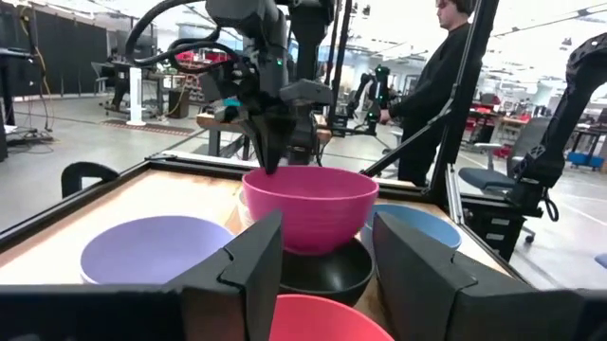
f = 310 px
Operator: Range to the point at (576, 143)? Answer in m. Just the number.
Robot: 4.867
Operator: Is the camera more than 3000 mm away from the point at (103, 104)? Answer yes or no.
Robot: yes
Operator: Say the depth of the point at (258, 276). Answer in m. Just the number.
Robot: 0.072
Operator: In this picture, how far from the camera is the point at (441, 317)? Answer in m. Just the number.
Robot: 0.062
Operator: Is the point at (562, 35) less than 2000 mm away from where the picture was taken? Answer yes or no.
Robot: no
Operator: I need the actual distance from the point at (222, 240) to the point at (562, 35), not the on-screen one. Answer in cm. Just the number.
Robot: 566.0
